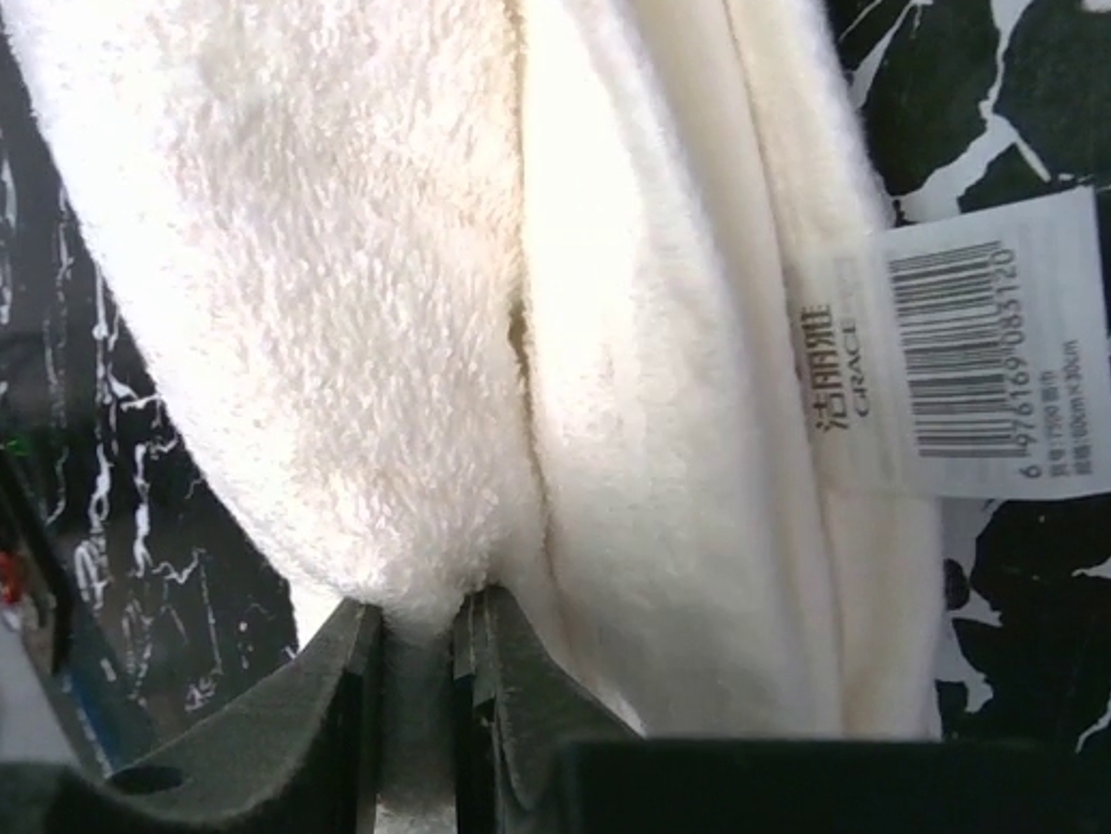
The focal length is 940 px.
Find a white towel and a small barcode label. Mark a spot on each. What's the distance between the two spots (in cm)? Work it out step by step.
White towel: at (379, 153), depth ≈ 12.1 cm
Small barcode label: at (961, 357), depth ≈ 10.1 cm
Offset across the image ≈ 7.2 cm
Depth offset = 12.1 − 10.1 = 2.0 cm
Total distance = √(offset across the image² + depth offset²) = √(7.2² + 2.0²) = 7.5 cm
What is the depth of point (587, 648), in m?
0.132
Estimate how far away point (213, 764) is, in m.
0.076
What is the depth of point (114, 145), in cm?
12.1
